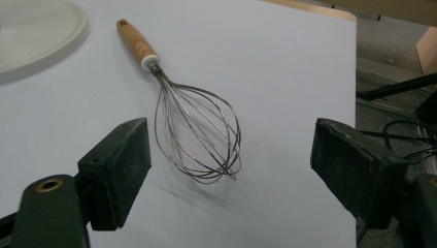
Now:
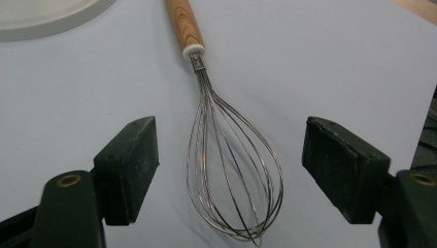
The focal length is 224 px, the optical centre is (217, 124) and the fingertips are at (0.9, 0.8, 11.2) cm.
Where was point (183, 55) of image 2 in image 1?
[142, 66]
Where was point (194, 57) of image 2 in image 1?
[151, 65]
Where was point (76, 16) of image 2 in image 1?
[45, 60]
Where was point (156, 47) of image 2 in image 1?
[119, 69]
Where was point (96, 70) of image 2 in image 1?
[68, 94]
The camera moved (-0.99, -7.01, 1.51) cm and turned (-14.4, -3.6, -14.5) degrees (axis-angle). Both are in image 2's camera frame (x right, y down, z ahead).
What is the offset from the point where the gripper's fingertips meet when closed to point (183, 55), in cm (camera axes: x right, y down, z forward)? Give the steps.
In image 1: (142, 66)
Lens distortion: small
Without the rotation = (142, 66) rotated by (14.4, 3.6, 14.5) degrees = (176, -15)
Shift in y = -15 - 55 = -70 px
Pixels from centre = -15 - 124 = -139 px
Depth = (focal length · move down - pixels from centre · move ahead) / shift = (224 · (-7.01) - (-139) · 1.51) / (-70) = (-1570.24 - (-209.89)) / (-70) = -1360.35 / (-70) = 19.4 cm
Right of the camera = (x - centre x) · depth / focal length = (183 - 217) · 19.4 / 224 = -2.9 cm
Down from the camera = (y - centre y) · depth / focal length = (55 - 124) · 19.4 / 224 = -6.0 cm
Offset = (right, down, depth) - fingertips = (-2.9, -6.0, 19.4) - (0.9, 0.8, 11.2) = (-3.8, -6.8, 8.2) cm
Would the fingertips close on that exact spot? no
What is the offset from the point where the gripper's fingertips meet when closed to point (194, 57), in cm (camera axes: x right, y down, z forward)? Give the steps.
In image 1: (151, 65)
Lens distortion: small
Without the rotation = (151, 65) rotated by (14.4, 3.6, 14.5) degrees = (185, -14)
Shift in y = -14 - 57 = -71 px
Pixels from centre = -14 - 124 = -138 px
Depth = (focal length · move down - pixels from centre · move ahead) / shift = (224 · (-7.01) - (-138) · 1.51) / (-71) = (-1570.24 - (-208.38)) / (-71) = -1361.86 / (-71) = 19.2 cm
Right of the camera = (x - centre x) · depth / focal length = (194 - 217) · 19.2 / 224 = -2.0 cm
Down from the camera = (y - centre y) · depth / focal length = (57 - 124) · 19.2 / 224 = -5.7 cm
Offset = (right, down, depth) - fingertips = (-2.0, -5.7, 19.2) - (0.9, 0.8, 11.2) = (-2.9, -6.5, 8.0) cm
Would the fingertips close on that exact spot? no
